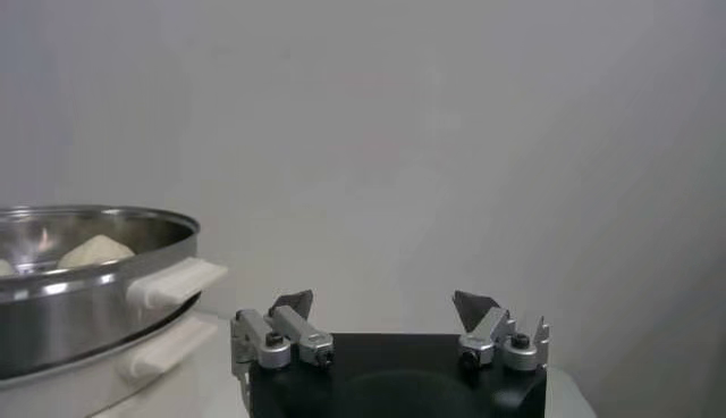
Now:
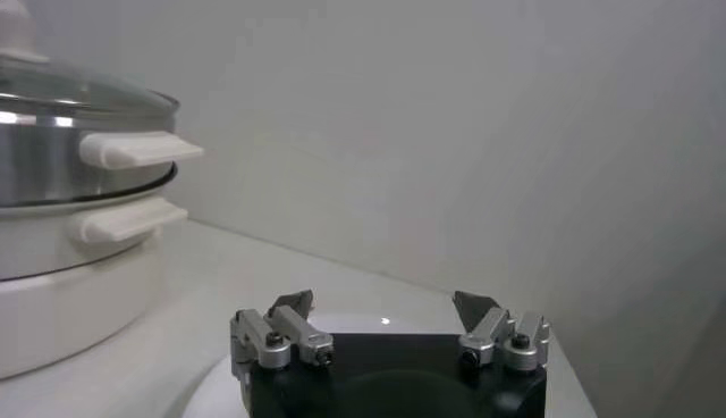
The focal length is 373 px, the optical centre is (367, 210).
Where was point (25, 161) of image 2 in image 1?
[82, 320]
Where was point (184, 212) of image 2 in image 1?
[216, 327]
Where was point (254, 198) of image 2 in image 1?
[269, 282]
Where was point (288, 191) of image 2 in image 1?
[301, 271]
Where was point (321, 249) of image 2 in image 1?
[340, 322]
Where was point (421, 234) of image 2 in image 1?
[432, 294]
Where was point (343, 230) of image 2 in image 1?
[357, 300]
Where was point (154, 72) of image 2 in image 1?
[163, 180]
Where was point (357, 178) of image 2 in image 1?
[364, 251]
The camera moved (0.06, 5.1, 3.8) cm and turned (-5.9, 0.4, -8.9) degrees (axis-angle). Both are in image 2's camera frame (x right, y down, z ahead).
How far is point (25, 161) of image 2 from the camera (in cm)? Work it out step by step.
Match in image 1: (82, 320)
Lens distortion: small
Without the rotation = (82, 320) rotated by (5.9, -0.4, 8.9) degrees = (73, 235)
Shift in y = 235 - 161 = 74 px
Pixels from centre = 235 - 210 = 25 px
Depth = (focal length * move down - pixels from centre * move ahead) / shift = (373 * 5.1 - 25 * 3.8) / 74 = (1902.3 - 95) / 74 = 1807.3 / 74 = 24.4 cm
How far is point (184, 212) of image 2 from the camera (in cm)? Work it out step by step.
Match in image 1: (216, 327)
Lens distortion: small
Without the rotation = (216, 327) rotated by (5.9, -0.4, 8.9) degrees = (203, 262)
Shift in y = 262 - 212 = 50 px
Pixels from centre = 262 - 210 = 52 px
Depth = (focal length * move down - pixels from centre * move ahead) / shift = (373 * 5.1 - 52 * 3.8) / 50 = (1902.3 - 197.6) / 50 = 1704.7 / 50 = 34.1 cm
